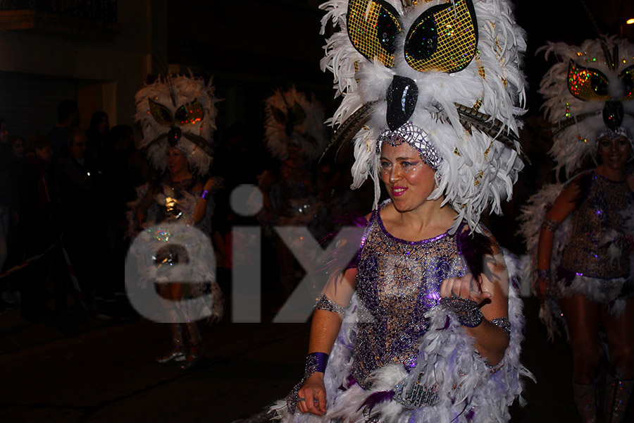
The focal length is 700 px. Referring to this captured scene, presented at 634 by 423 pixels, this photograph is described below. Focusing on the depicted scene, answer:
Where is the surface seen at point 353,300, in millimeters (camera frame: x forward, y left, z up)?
(3045, -161, -388)

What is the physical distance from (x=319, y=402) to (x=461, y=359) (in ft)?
2.02

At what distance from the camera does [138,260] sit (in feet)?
20.7

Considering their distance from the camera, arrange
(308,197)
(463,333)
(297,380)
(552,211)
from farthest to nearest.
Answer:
(308,197) → (297,380) → (552,211) → (463,333)

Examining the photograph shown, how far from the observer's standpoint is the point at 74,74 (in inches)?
513

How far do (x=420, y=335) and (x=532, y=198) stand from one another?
2936mm

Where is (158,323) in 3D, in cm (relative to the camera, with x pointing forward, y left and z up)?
(816, 185, -130)

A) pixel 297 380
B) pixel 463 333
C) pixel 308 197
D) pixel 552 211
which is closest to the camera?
pixel 463 333

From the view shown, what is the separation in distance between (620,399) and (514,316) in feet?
7.11

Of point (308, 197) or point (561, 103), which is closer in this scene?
point (561, 103)

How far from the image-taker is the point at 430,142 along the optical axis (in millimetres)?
2684

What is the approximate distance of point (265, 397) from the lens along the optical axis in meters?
5.52

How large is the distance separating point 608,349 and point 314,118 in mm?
5710

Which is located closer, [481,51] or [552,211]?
[481,51]

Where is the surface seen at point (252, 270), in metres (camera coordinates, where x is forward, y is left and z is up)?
(10.53, 0.97, -0.89)

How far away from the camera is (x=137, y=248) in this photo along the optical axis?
20.3 ft

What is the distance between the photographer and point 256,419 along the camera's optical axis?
504 centimetres

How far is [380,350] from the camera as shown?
281 centimetres

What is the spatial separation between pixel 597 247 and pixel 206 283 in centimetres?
330

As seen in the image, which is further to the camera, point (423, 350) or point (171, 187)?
point (171, 187)

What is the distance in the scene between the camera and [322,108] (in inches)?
386

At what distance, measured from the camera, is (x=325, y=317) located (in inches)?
116

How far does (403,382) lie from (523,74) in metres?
1.33
